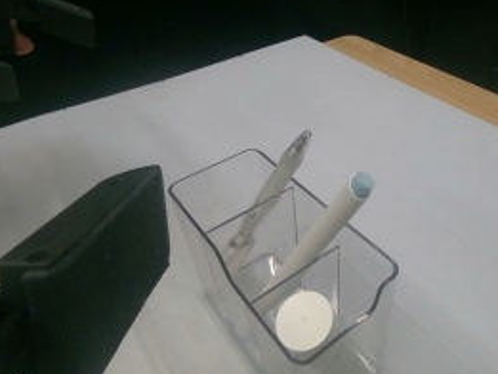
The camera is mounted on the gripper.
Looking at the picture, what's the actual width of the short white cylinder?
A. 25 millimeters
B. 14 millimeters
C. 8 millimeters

A

